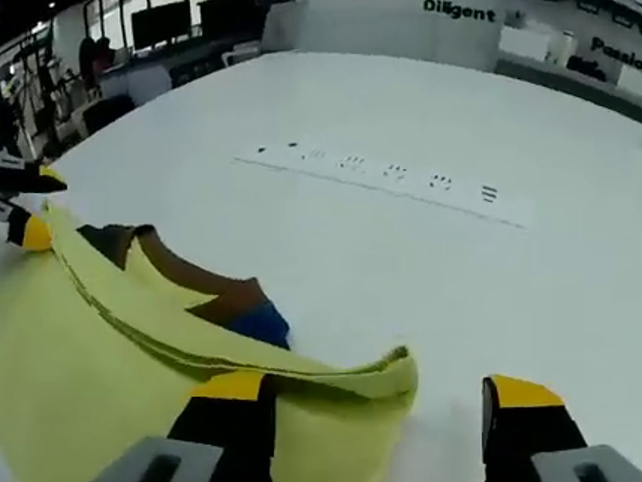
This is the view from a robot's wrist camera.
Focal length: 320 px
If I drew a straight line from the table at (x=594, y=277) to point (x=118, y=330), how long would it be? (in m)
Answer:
0.317 metres
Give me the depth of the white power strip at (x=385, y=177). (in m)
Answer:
0.266 metres
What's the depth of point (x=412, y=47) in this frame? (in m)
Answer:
0.757 metres
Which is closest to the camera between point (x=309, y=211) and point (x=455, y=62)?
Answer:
Point (x=309, y=211)
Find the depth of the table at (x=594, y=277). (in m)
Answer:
0.157 metres
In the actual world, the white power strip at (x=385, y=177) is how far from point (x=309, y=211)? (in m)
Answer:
0.078 metres
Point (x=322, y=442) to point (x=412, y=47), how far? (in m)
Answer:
0.944 metres
